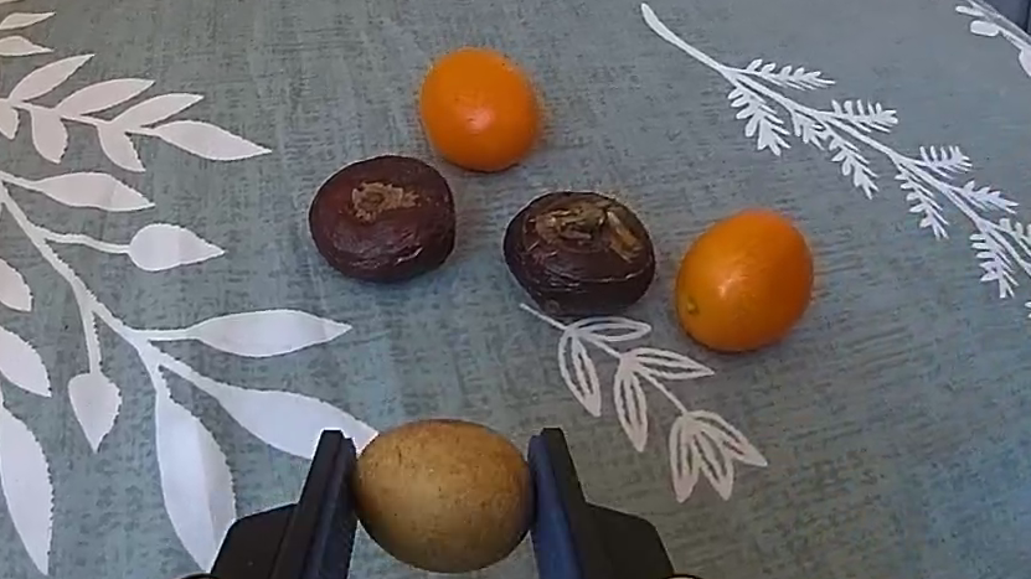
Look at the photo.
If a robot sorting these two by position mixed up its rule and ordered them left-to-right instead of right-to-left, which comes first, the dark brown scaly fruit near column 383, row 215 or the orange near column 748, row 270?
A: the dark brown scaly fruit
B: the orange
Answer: A: the dark brown scaly fruit
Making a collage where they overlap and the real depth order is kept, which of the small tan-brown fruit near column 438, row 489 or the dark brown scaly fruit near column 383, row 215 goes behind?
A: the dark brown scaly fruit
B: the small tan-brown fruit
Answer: A: the dark brown scaly fruit
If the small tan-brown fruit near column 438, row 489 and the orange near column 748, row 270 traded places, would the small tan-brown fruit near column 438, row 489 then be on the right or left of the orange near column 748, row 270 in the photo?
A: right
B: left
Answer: A: right
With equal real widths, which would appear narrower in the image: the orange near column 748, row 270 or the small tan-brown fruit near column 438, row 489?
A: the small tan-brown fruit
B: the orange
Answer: B: the orange
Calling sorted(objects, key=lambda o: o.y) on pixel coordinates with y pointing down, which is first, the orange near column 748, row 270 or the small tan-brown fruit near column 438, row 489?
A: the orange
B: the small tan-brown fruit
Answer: A: the orange
